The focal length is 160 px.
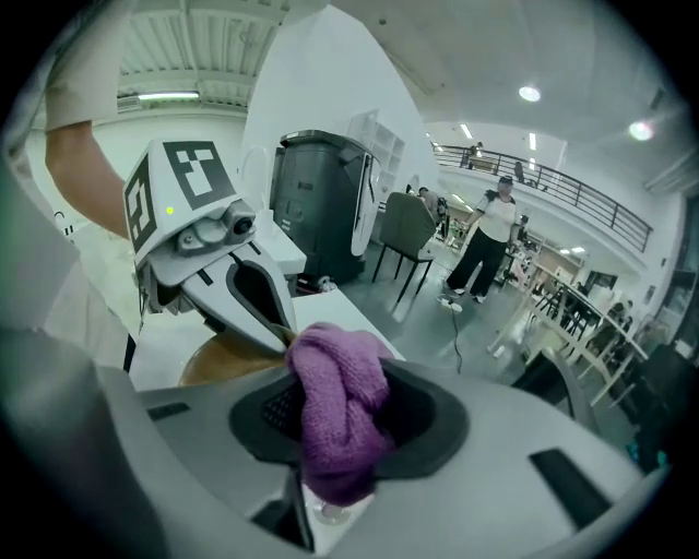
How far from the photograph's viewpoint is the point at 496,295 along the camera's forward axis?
79.90 inches

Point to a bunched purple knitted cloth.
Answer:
[333,400]

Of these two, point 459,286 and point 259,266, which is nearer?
point 259,266

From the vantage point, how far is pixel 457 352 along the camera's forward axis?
0.898 m

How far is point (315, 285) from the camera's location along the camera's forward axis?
3.612ft

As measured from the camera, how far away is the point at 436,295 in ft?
5.055

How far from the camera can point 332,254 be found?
1.102 metres

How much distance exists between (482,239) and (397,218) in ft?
3.696

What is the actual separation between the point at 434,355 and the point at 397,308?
43.9 cm

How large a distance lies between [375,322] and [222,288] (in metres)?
0.986

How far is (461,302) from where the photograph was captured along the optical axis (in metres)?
1.524

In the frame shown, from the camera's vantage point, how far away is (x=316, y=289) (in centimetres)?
109.5

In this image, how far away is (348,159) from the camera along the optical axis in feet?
2.625

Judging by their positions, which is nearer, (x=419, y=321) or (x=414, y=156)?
(x=419, y=321)

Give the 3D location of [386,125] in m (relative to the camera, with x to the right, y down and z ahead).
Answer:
(0.501, -2.119, 1.783)

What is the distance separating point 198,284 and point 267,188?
56.2 centimetres

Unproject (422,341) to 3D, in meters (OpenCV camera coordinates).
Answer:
(0.452, 0.413, 0.943)

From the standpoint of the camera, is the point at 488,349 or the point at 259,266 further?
the point at 488,349
